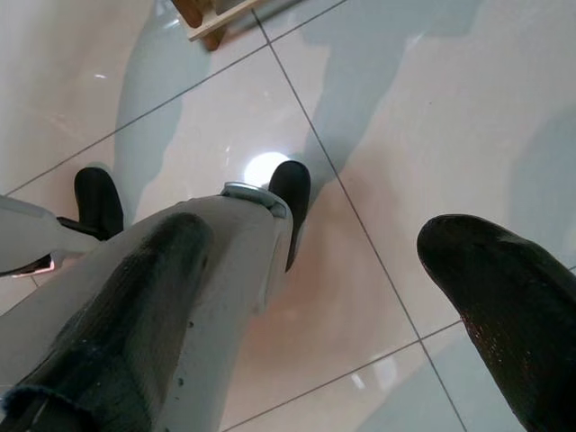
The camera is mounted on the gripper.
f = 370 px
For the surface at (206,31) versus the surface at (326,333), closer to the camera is the surface at (206,31).
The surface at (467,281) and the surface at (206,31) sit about 20.4 inches from each other.
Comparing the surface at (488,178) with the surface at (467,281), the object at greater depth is the surface at (488,178).
